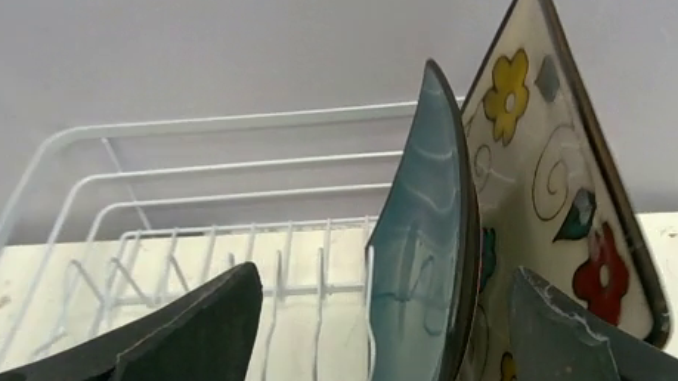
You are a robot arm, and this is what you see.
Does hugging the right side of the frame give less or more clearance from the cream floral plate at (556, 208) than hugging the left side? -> less
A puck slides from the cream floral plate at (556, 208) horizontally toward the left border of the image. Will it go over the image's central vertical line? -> yes
